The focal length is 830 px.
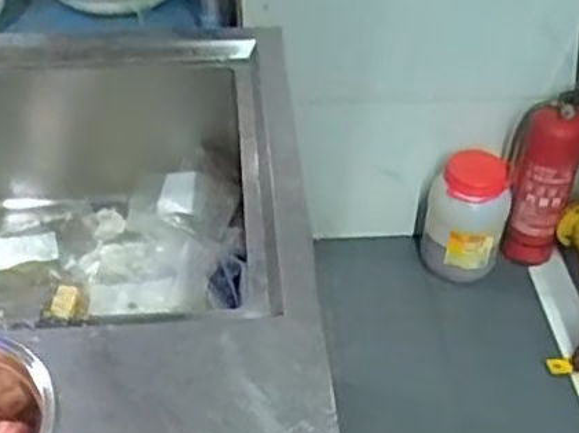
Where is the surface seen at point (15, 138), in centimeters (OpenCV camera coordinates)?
(-44.2, -12.5, 136.7)

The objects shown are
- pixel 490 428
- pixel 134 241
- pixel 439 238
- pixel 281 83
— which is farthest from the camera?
pixel 439 238

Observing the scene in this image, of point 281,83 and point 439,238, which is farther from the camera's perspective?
point 439,238

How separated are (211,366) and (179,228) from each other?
1.642 ft

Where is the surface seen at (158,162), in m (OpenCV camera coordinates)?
(-0.215, -0.087, 1.386)

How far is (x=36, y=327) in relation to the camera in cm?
85.3

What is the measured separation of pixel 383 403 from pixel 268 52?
2.796ft

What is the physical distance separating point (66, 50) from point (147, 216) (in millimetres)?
278

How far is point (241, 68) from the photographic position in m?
1.285

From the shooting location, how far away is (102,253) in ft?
4.267

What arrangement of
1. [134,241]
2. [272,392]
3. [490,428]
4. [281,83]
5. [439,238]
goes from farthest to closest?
[439,238], [490,428], [134,241], [281,83], [272,392]

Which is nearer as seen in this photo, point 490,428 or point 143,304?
point 143,304

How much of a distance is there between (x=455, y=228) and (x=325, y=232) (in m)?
0.415

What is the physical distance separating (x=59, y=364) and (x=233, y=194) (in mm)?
625

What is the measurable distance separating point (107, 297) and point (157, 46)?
387 mm

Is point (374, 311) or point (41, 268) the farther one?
point (374, 311)

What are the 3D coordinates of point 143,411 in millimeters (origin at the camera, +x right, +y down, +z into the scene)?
(-132, 177, 745)

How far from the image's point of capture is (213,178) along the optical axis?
1.379 metres

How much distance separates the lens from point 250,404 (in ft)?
2.490

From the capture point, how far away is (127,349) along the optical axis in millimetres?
821

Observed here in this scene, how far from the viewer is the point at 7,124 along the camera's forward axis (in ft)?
4.437

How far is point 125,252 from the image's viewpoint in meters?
1.304

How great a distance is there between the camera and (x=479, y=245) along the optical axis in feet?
6.280
